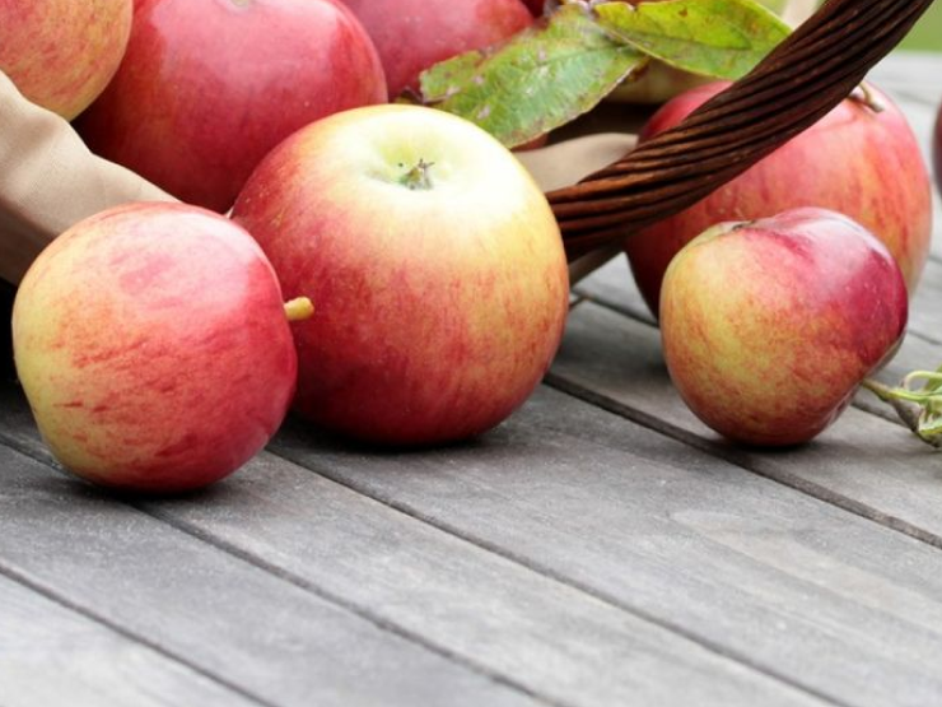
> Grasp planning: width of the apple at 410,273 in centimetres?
7.3
